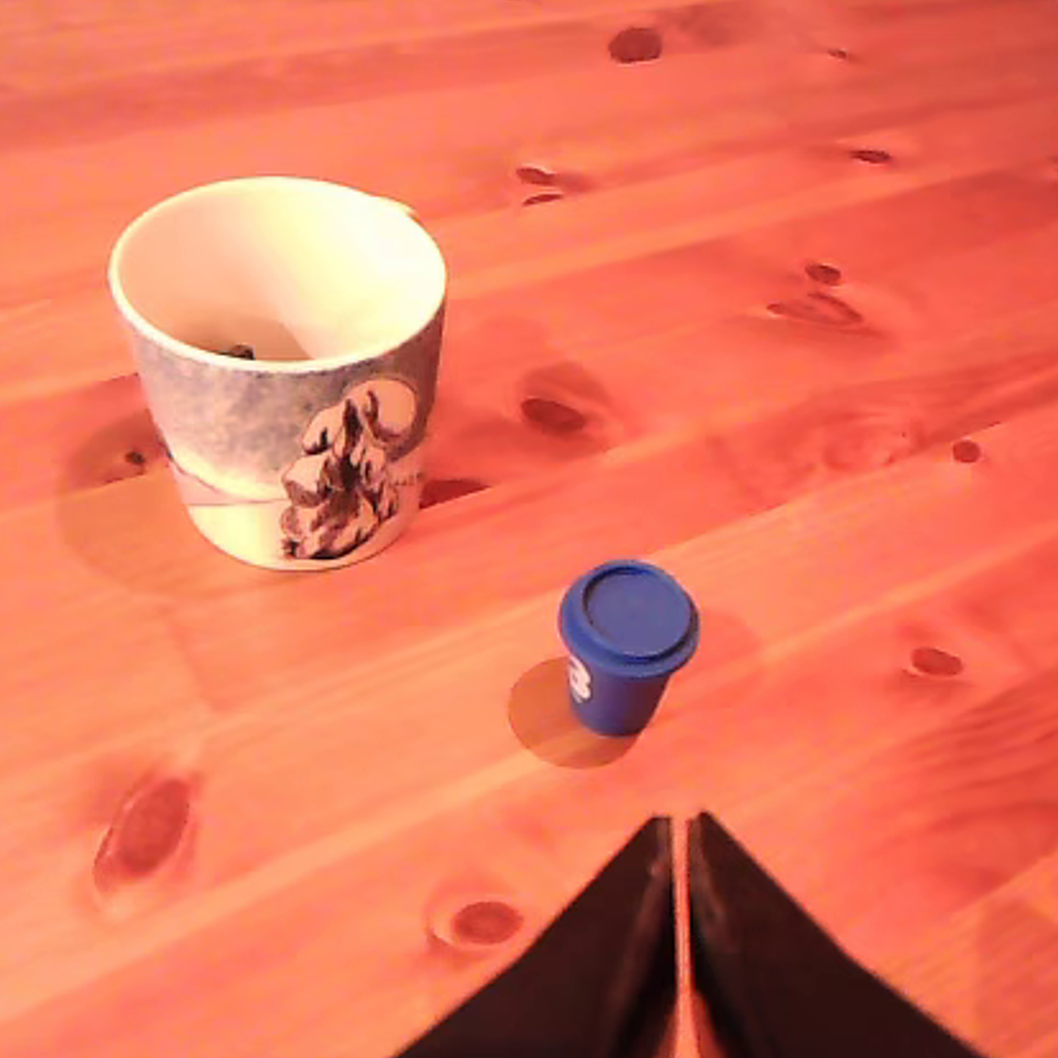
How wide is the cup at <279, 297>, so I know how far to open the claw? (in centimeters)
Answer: 7.3 centimeters.
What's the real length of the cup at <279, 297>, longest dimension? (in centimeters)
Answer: 10.9 centimeters.
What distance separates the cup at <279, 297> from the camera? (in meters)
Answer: 0.343 meters.
